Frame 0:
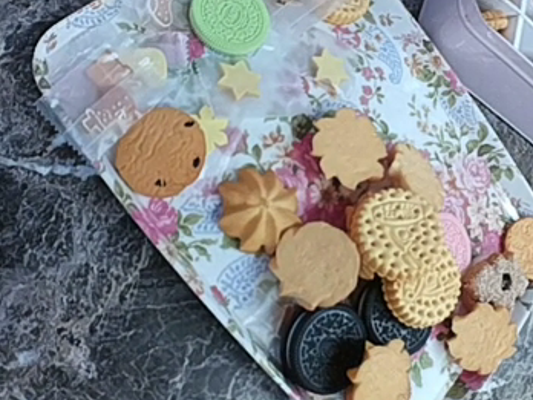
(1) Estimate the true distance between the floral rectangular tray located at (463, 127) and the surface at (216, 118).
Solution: 17.0 centimetres
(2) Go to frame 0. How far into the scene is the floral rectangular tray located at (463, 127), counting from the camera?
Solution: 32.7 centimetres
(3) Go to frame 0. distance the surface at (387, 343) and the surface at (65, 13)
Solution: 22.8 centimetres
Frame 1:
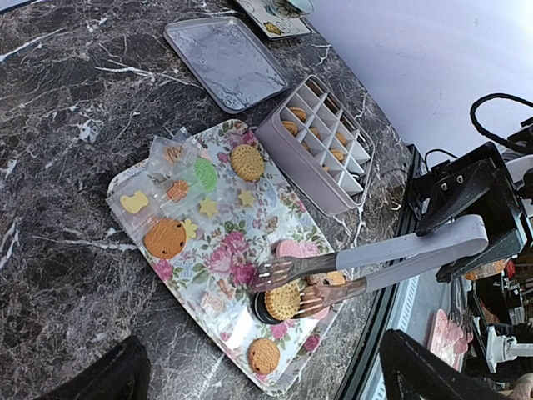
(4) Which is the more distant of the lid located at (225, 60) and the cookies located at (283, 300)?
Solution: the lid
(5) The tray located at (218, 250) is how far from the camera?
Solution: 30.5 centimetres
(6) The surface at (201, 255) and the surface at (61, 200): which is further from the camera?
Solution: the surface at (201, 255)
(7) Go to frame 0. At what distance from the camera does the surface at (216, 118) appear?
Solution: 25.4 centimetres
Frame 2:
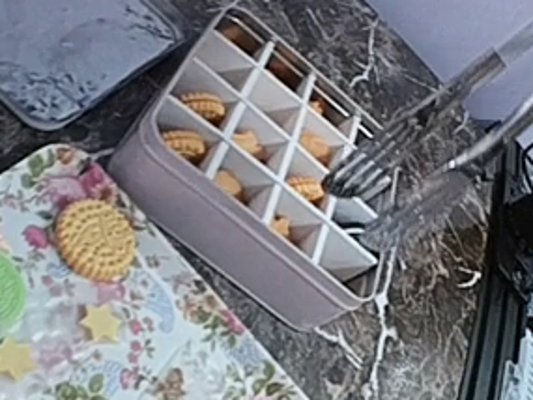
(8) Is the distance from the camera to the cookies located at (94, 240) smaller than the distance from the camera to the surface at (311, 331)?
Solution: yep
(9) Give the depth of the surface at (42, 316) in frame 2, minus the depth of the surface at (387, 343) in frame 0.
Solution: 6.5 centimetres
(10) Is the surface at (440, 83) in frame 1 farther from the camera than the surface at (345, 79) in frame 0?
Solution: yep
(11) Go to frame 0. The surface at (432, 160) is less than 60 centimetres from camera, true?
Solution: yep
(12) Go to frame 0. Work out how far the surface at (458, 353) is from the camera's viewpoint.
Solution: 28.1 centimetres
